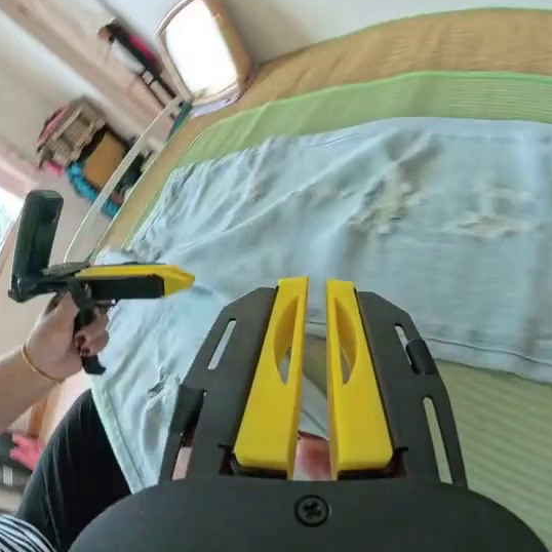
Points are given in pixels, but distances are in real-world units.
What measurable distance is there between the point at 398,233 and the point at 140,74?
1.520 meters

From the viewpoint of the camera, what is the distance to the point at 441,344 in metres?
0.203

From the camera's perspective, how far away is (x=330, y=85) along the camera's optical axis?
0.524 meters

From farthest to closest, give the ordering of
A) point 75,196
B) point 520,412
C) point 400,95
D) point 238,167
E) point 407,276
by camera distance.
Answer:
1. point 75,196
2. point 238,167
3. point 400,95
4. point 407,276
5. point 520,412

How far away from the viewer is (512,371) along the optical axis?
158 millimetres

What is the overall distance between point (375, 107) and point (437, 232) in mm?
276

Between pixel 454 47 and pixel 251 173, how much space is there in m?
0.447

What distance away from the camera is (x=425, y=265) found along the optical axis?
0.241m

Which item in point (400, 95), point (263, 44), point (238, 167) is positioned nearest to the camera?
point (400, 95)

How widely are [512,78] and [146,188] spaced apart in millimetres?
1071

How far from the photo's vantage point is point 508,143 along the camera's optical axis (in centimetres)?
23.0

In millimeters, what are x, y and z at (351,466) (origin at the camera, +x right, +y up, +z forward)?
(16, -43, 55)

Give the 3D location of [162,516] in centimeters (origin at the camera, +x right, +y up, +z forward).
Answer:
(-2.3, -4.5, 4.2)

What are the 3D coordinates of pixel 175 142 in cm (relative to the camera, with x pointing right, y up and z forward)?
(-40.0, 51.9, 103.7)

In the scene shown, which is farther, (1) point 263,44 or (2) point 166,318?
(1) point 263,44

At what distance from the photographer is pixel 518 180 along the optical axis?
0.209m

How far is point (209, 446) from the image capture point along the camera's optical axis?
6.0cm

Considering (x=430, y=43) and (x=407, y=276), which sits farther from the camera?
(x=430, y=43)

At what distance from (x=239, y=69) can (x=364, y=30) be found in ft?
1.363

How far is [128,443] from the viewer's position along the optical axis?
387mm

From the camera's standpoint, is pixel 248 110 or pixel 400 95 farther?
pixel 248 110

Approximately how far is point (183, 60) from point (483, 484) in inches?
53.50

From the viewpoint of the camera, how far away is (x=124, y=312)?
588mm
